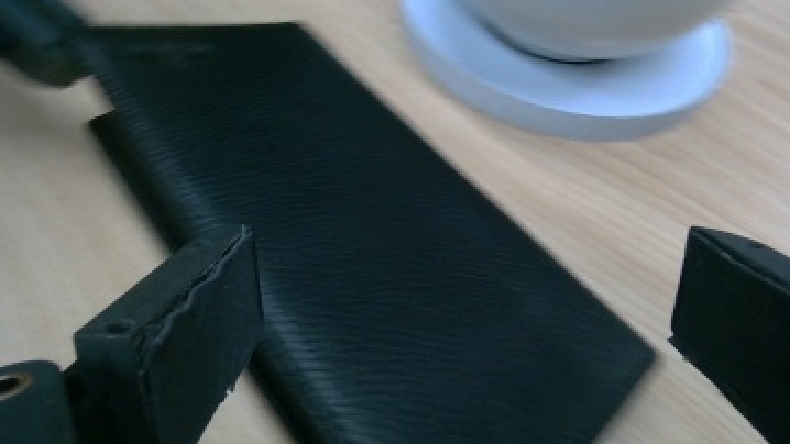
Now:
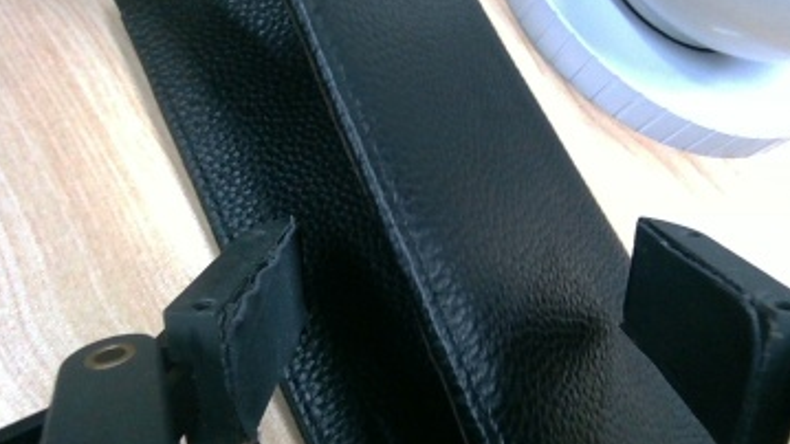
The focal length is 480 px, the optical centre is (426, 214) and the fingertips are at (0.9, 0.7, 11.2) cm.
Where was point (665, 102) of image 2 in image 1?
[563, 107]
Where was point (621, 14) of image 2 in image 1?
[511, 54]
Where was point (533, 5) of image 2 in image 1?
[432, 64]
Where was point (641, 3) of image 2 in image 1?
[522, 42]
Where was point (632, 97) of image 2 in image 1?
[538, 112]
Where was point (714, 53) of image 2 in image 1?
[602, 62]
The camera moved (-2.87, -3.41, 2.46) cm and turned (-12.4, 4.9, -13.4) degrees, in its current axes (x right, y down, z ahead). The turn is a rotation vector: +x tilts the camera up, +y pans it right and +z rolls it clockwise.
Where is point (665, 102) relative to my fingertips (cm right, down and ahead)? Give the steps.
In image 1: (563, 107)
Lens distortion: small
Corrected for the turn = (563, 107) rotated by (12.4, -4.9, 13.4) degrees = (562, 28)
Disparity in x = 562 - 665 = -103 px
Pixels from centre = 562 - 426 = 136 px
Depth = (focal length · move right - pixels from centre · move ahead) / disparity = (480 · (-2.87) - 136 · 2.46) / (-103) = (-1377.6 - 334.56) / (-103) = -1712.16 / (-103) = 16.6 cm
Right of the camera = (x - centre x) · depth / focal length = (665 - 426) · 16.6 / 480 = 8.3 cm
Down from the camera = (y - centre y) · depth / focal length = (102 - 214) · 16.6 / 480 = -3.9 cm
From the fingertips = (right, down, depth) - fingertips = (8.3, -3.9, 16.6) - (0.9, 0.7, 11.2) = (7.4, -4.6, 5.4) cm
Would the fingertips close on that exact spot? no
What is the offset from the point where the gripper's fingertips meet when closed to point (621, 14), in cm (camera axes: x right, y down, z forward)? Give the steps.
In image 1: (511, 54)
Lens distortion: small
Corrected for the turn = (511, 54) rotated by (12.4, -4.9, 13.4) degrees = (526, -45)
Disparity in x = 526 - 621 = -95 px
Pixels from centre = 526 - 426 = 100 px
Depth = (focal length · move right - pixels from centre · move ahead) / disparity = (480 · (-2.87) - 100 · 2.46) / (-95) = (-1377.6 - 246) / (-95) = -1623.6 / (-95) = 17.1 cm
Right of the camera ≈ 7.1 cm
Down from the camera ≈ -7.3 cm
From the fingertips = (right, down, depth) - fingertips = (7.1, -7.3, 17.1) - (0.9, 0.7, 11.2) = (6.2, -8.0, 5.9) cm
Would the fingertips close on that exact spot? no
